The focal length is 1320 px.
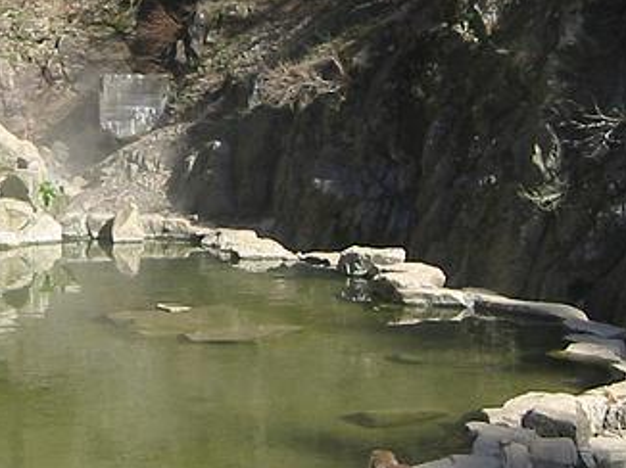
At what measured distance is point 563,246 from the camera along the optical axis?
33.7 ft

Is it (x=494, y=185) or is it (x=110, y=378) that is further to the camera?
(x=494, y=185)

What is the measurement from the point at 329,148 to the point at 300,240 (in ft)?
3.36

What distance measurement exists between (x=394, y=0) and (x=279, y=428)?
795 centimetres

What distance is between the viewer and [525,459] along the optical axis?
5963mm

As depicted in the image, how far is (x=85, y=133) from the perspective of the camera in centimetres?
1740

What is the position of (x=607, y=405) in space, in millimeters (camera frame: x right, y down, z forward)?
(1486, 864, 6991)

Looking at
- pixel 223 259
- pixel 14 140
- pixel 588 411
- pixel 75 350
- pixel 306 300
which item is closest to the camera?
pixel 588 411

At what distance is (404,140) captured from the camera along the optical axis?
1265 centimetres

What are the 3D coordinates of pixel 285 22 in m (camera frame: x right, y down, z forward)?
(-0.32, -2.51, 15.49)

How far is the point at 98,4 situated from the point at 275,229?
6.92m

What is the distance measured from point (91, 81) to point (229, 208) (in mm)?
4508

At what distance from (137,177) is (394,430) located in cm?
922

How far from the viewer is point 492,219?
10953mm

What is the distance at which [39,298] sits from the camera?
1016 centimetres

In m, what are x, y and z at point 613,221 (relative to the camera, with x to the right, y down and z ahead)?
(2.19, -0.10, 9.98)

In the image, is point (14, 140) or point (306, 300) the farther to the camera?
point (14, 140)

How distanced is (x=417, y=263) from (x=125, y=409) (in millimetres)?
4262

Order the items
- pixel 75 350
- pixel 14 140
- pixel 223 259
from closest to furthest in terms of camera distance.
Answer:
pixel 75 350, pixel 223 259, pixel 14 140

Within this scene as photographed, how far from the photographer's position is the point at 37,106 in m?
18.3

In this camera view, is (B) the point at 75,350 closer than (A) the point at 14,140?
Yes

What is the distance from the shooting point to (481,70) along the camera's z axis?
11800mm

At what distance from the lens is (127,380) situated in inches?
298
